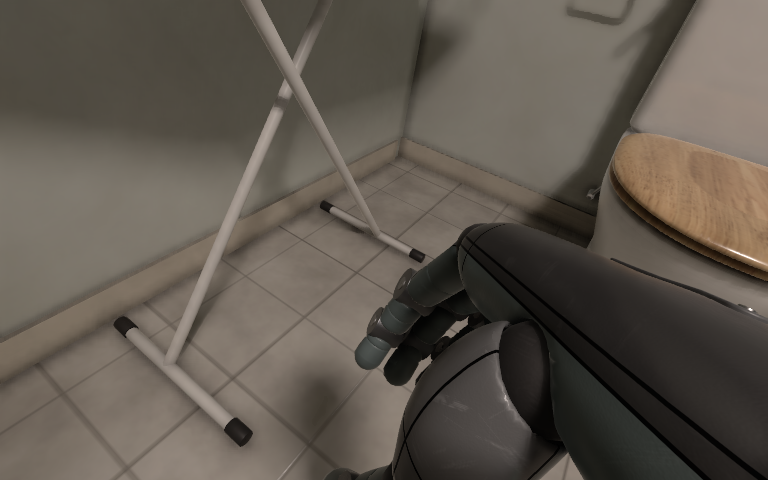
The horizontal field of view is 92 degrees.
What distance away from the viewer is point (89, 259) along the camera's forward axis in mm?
698

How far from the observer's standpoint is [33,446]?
1.942ft

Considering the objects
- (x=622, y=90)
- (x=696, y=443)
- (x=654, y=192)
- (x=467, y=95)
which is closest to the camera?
(x=696, y=443)

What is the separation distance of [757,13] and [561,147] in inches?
20.90

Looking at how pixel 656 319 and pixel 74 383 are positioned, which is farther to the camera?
pixel 74 383

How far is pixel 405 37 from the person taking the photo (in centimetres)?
124.0

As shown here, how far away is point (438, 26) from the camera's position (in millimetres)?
1269

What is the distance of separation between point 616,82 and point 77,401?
1.472 meters

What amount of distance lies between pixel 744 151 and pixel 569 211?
0.492 m

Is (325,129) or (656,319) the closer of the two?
(656,319)

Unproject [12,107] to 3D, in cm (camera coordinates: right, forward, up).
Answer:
(-51.5, 51.5, 18.4)

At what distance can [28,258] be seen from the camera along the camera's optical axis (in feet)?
2.014

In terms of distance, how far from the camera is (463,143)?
4.636 feet

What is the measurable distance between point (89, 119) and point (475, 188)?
1199mm

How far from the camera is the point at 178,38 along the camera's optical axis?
2.143ft

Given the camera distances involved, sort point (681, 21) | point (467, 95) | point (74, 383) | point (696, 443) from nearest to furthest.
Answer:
point (696, 443)
point (74, 383)
point (681, 21)
point (467, 95)

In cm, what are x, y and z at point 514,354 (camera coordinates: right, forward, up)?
(2.9, 8.2, -2.5)

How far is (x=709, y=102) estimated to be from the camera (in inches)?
33.26

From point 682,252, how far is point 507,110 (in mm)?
842

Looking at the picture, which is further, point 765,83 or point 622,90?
point 622,90

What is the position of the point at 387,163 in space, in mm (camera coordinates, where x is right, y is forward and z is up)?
(14, 1526, 314)

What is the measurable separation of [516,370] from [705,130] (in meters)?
1.110

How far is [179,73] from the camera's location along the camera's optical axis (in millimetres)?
682
